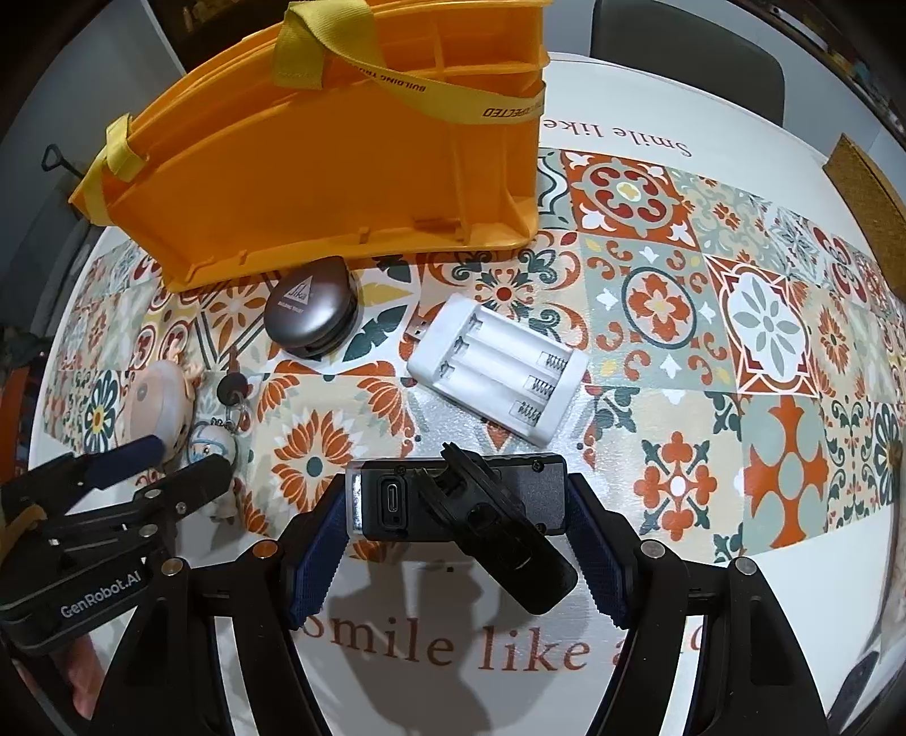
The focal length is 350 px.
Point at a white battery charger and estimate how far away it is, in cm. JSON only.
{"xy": [486, 361], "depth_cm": 16.5}
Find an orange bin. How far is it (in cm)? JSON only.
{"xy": [256, 177], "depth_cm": 13.2}
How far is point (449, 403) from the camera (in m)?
0.169
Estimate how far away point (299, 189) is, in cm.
14.8
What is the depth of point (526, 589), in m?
0.087
